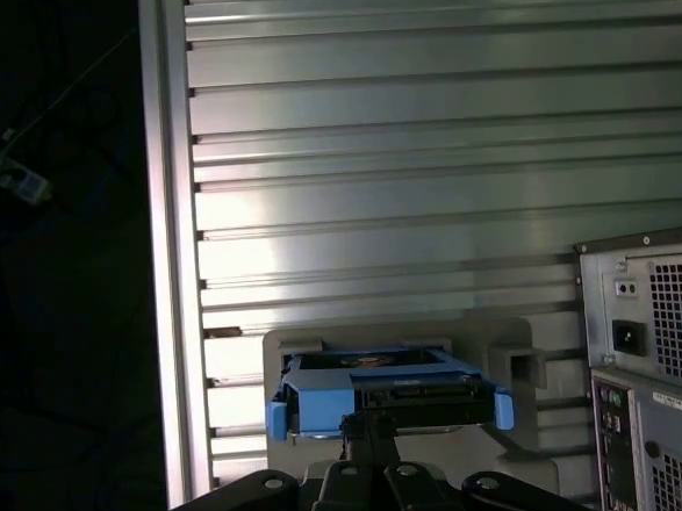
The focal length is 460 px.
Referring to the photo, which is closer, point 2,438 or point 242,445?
point 242,445

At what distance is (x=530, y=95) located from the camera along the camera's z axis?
0.391 m

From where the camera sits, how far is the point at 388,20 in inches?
15.33

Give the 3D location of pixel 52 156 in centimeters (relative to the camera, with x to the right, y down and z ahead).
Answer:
(-74.7, -25.7, 117.1)

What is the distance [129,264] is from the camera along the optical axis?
1.170 m

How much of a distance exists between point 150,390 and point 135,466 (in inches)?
7.78

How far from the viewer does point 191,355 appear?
0.366m

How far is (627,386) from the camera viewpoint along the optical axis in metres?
0.324

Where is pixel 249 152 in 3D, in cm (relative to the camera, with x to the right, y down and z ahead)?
(-7.6, -8.4, 37.8)

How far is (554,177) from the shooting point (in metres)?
0.388

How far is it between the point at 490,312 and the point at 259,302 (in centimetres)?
19.0

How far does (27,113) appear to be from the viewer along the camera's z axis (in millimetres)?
1174

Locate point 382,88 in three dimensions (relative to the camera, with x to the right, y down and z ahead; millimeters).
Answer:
(35, -139, 386)

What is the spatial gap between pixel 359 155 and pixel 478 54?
134 mm

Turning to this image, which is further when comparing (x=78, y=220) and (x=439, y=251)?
(x=78, y=220)

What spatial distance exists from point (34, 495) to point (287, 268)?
47.77 inches

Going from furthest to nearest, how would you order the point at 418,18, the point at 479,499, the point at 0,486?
the point at 0,486 → the point at 418,18 → the point at 479,499

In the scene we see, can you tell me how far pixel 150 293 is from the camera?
3.834ft

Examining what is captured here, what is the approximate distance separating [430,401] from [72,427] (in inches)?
48.46

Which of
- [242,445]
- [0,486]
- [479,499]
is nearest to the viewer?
[479,499]

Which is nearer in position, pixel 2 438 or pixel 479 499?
pixel 479 499

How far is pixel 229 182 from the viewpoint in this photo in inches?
14.88

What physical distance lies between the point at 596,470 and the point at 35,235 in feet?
4.213
